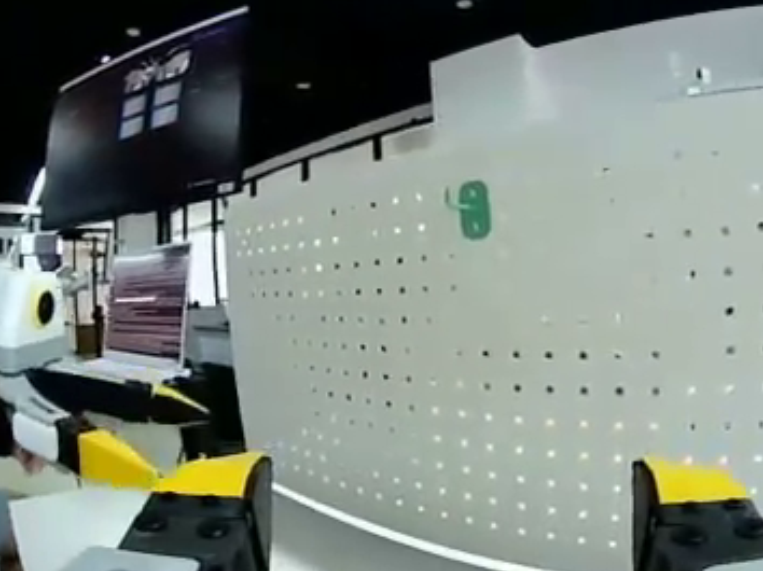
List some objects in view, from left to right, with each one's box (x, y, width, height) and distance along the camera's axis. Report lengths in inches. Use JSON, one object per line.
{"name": "large black screen", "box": [41, 9, 207, 219], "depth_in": 27.3}
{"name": "laptop", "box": [54, 243, 136, 141], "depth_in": 29.7}
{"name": "green metal hook", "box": [444, 179, 50, 62], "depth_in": 13.8}

